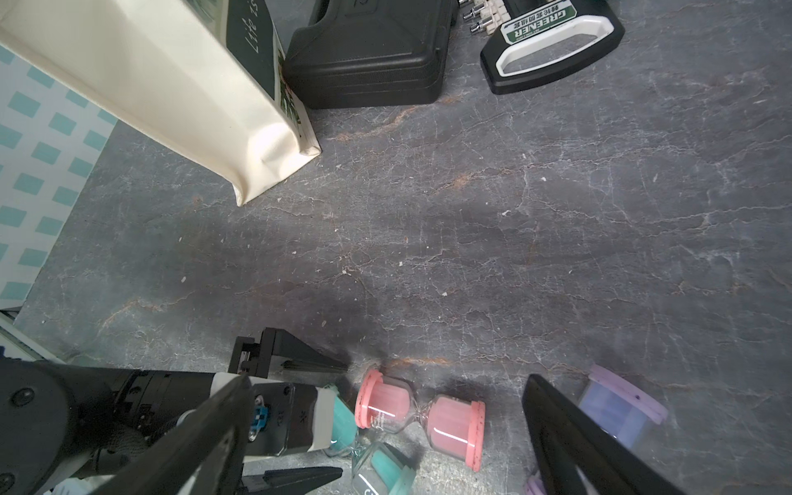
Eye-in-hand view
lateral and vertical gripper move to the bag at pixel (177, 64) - left by 189 mm, then up by 108 mm
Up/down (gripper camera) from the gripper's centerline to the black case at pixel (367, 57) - up
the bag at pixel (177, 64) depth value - 243 mm
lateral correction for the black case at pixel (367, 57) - left
